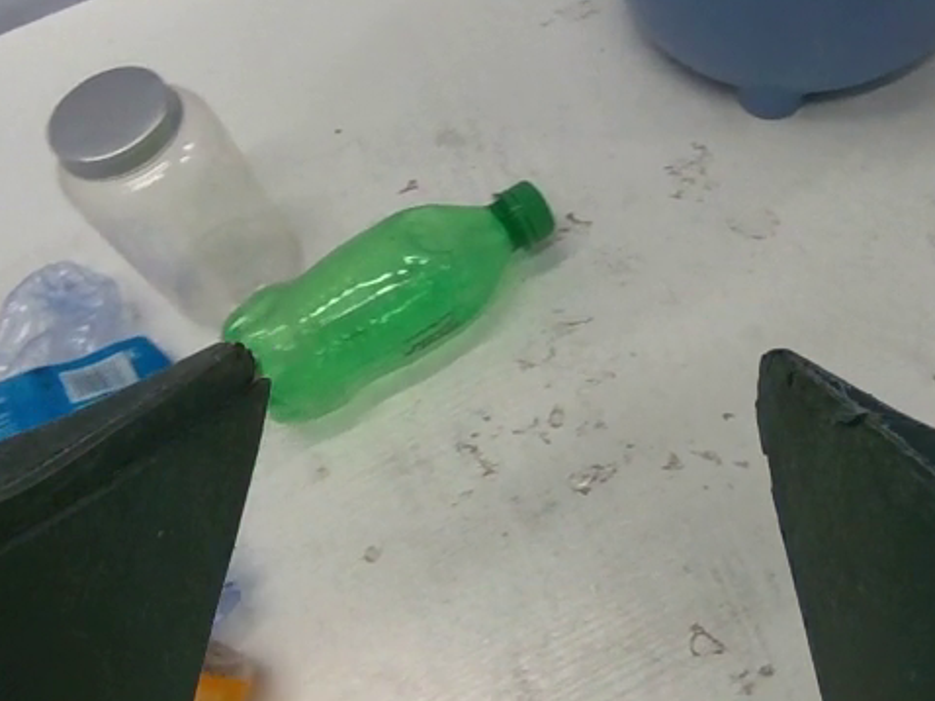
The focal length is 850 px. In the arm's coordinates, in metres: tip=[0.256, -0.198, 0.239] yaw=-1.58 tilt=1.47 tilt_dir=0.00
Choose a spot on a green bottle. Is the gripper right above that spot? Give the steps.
Green bottle: at (382, 298)
Spot straight below the gripper: (587, 624)
Error right in the picture: about -0.084 m
Error up in the picture: about 0.125 m
Picture right, in the arm's axes = (cos(yaw), sin(yaw)) = (cos(-1.58), sin(-1.58)) = (-0.009, -1.000)
Picture up, in the arm's axes = (-sin(yaw), cos(yaw)) = (1.000, -0.009)
Move = error right * picture right + error up * picture up = -0.084 * (-0.009, -1.000) + 0.125 * (1.000, -0.009) = (0.126, 0.083) m
Target = tip + move = (0.256, -0.198) + (0.126, 0.083) = (0.382, -0.115) m
Length of the move = sqrt(0.126^2 + 0.083^2) = 0.151 m
Lined up (within 0.02 m)? 0.151 >= 0.02, so no
